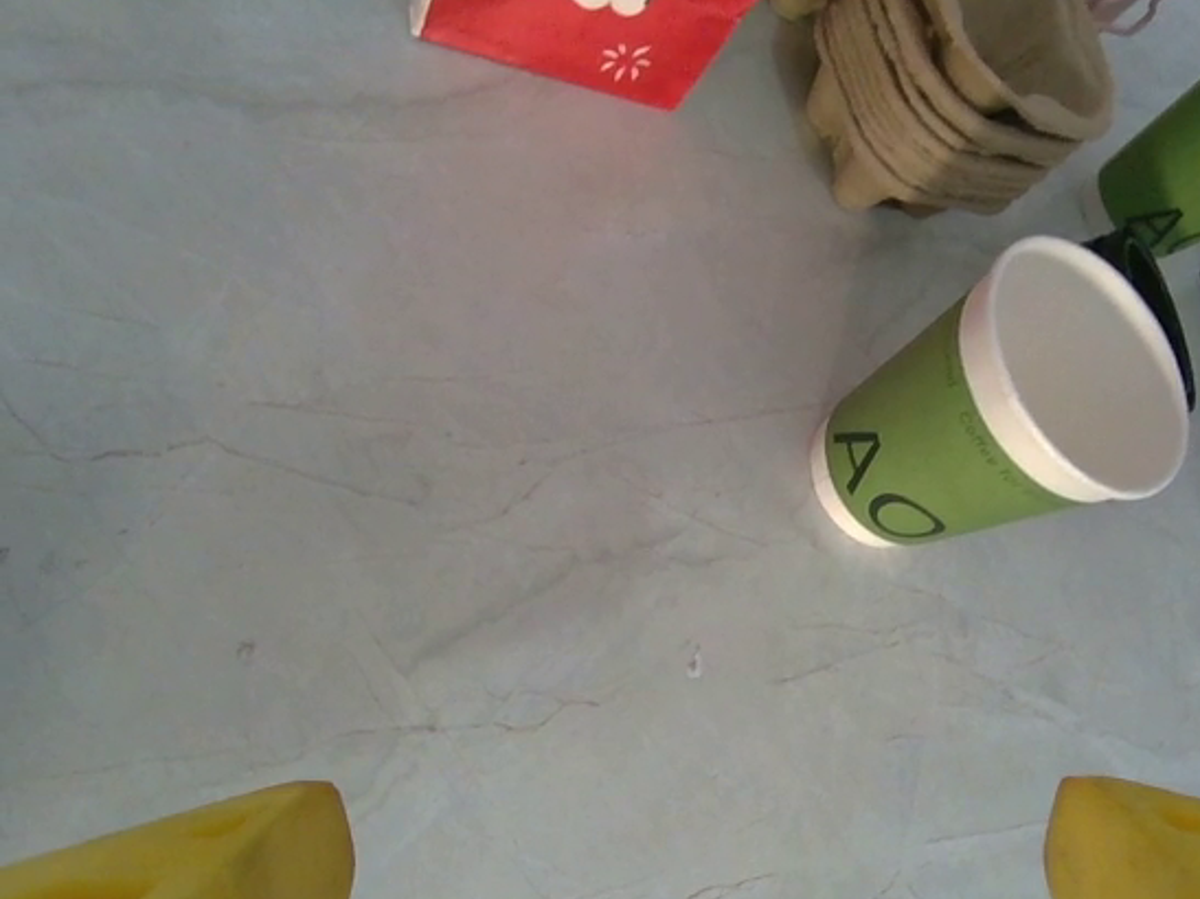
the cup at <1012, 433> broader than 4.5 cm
yep
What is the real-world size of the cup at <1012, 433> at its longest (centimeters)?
11.8 cm
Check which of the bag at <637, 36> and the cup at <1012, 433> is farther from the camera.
the bag
